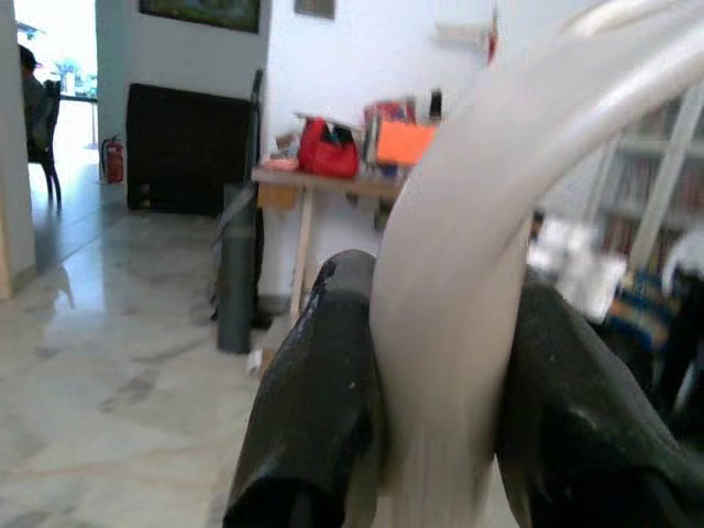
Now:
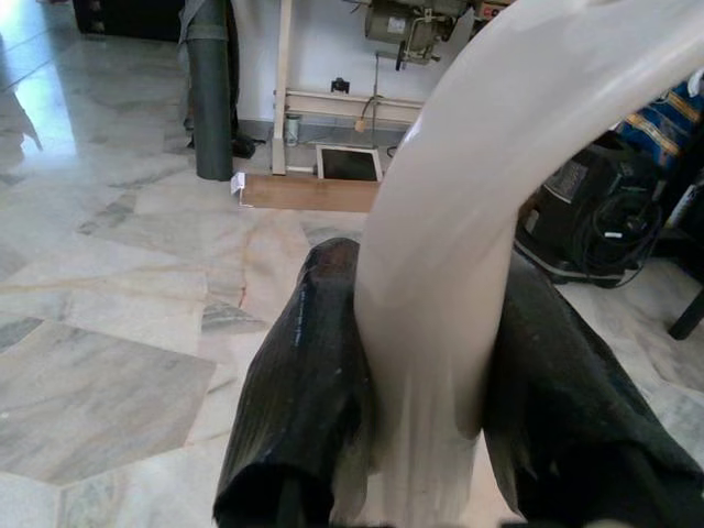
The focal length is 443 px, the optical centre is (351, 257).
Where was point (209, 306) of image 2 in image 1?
[217, 496]
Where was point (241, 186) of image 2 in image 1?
[257, 363]
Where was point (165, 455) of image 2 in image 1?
out of view
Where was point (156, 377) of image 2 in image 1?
out of view
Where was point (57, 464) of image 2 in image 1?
out of view
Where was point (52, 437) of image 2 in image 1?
out of view
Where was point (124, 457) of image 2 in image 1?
out of view
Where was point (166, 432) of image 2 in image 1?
out of view
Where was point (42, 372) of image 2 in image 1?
out of view
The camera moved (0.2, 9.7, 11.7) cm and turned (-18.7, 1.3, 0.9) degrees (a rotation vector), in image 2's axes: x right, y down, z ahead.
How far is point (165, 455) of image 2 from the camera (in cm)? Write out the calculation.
In image 1: out of view, so can't triangulate
Estimated depth ≈ 77.6 cm
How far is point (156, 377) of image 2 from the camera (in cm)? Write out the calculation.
In image 1: out of view, so can't triangulate
Estimated depth ≈ 89.8 cm
